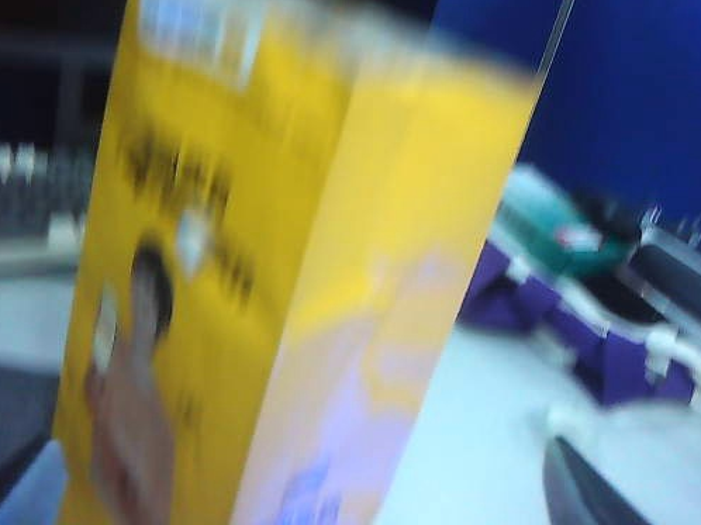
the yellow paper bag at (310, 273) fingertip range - 9 cm
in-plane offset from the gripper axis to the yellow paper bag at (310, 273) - left: 1 cm; down: 3 cm
